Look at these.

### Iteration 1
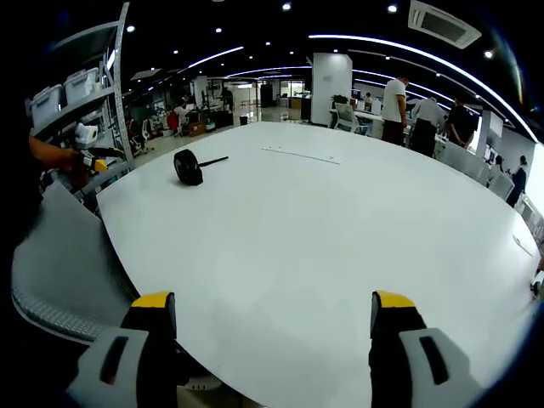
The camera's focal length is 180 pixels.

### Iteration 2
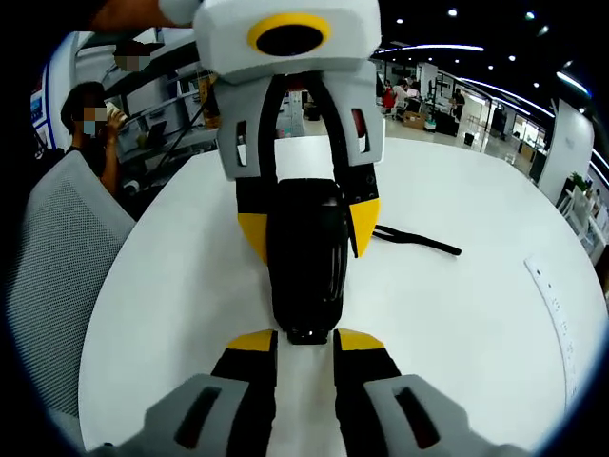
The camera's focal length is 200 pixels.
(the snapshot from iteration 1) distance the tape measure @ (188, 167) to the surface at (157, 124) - 248.8 in
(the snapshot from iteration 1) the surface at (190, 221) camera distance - 12.6 in
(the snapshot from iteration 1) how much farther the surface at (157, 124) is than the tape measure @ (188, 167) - 167.5 in
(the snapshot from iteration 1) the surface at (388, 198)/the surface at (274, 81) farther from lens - the surface at (274, 81)
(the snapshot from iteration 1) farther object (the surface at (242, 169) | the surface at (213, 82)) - the surface at (213, 82)
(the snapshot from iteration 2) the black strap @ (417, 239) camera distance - 7.4 in
